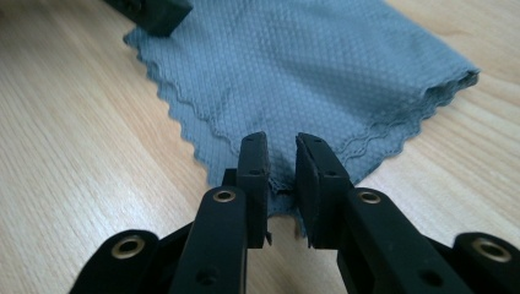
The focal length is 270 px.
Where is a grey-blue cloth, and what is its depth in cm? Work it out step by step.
Position in the image: (325, 69)
Edges: (188, 139), (399, 15)
Size in the image = √((399 − 188)² + (139 − 15)²) = 245 px
Real size ≈ 12.1 cm
Depth = focal length × real size ÷ size in the image = 270 × 12.1 ÷ 245 = 13.3 cm
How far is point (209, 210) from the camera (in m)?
0.06
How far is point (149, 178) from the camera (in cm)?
11.6
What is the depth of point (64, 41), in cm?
15.1
